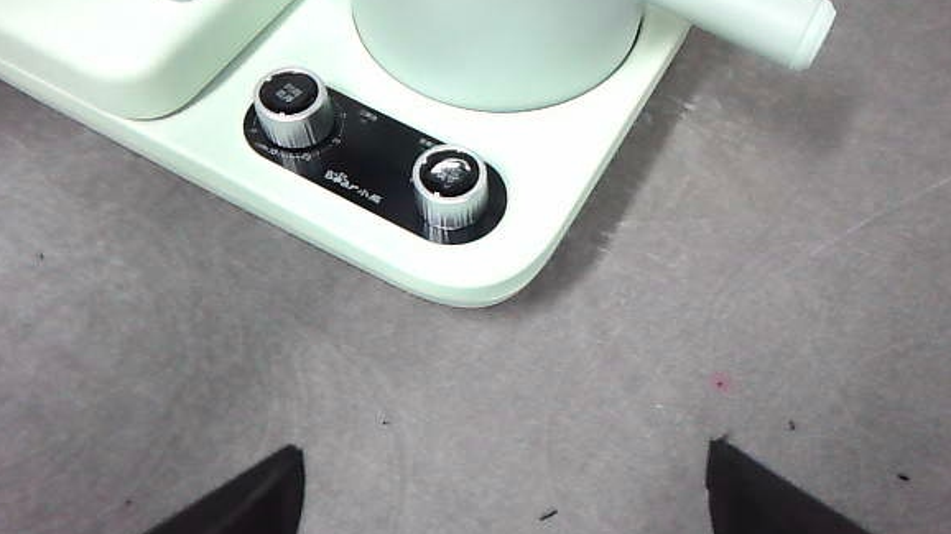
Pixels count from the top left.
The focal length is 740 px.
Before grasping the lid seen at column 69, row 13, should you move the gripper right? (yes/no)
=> No.
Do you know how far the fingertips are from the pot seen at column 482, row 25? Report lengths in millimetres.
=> 242 millimetres.
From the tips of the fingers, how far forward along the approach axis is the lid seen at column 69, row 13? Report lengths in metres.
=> 0.261 metres.
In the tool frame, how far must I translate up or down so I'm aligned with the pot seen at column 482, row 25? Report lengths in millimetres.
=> Up: 63 millimetres.
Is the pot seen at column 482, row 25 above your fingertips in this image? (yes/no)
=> Yes.
